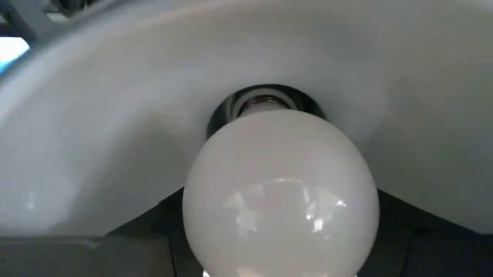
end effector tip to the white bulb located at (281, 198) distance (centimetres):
5.1
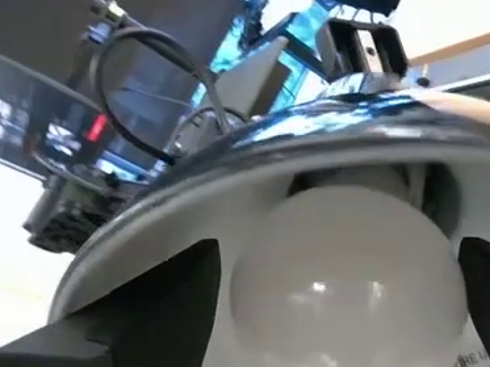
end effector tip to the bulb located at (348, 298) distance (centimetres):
2.7
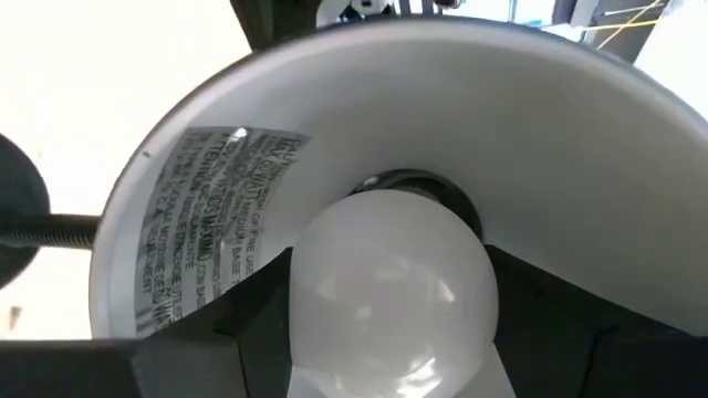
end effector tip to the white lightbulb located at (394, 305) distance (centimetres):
3.2
